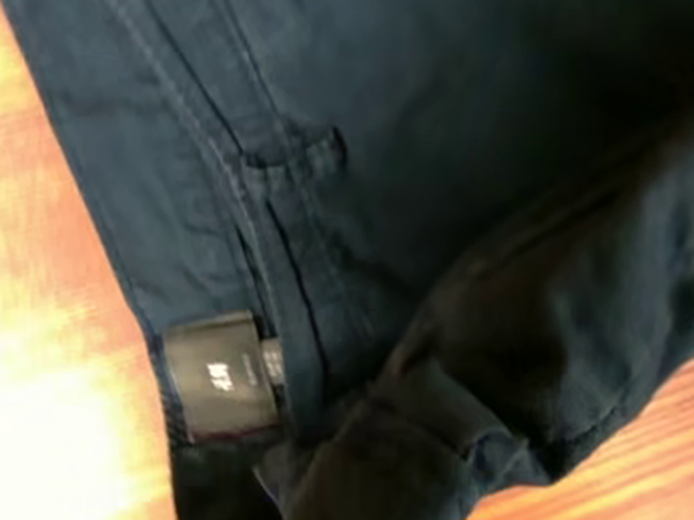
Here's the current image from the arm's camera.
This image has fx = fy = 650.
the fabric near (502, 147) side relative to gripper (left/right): Right.
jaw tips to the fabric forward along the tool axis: 16 centimetres.
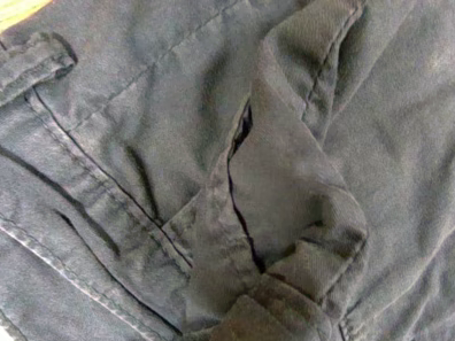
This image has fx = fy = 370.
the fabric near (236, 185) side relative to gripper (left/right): Left.
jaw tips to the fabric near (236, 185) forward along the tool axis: 4 centimetres.
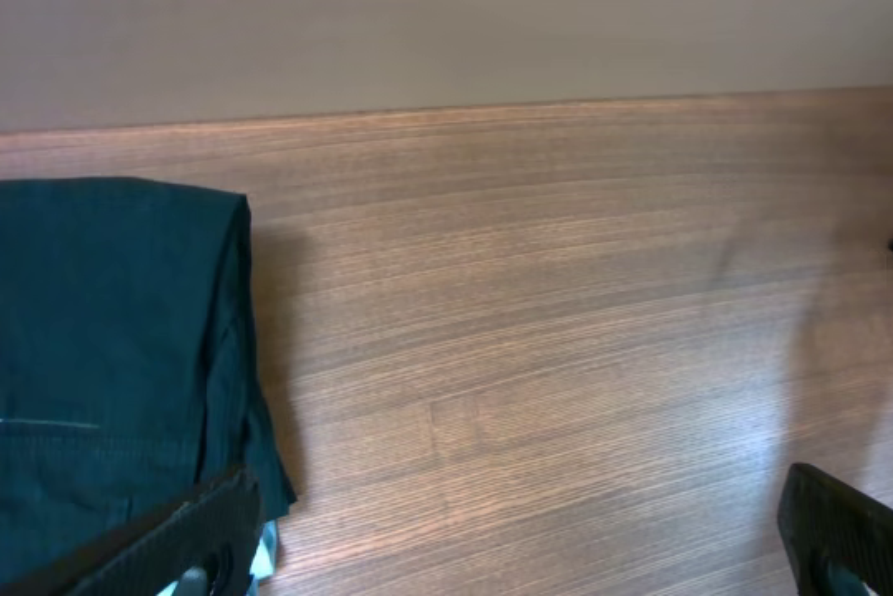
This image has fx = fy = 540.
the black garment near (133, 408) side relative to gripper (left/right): Left.
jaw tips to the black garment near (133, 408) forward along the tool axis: 20 centimetres.
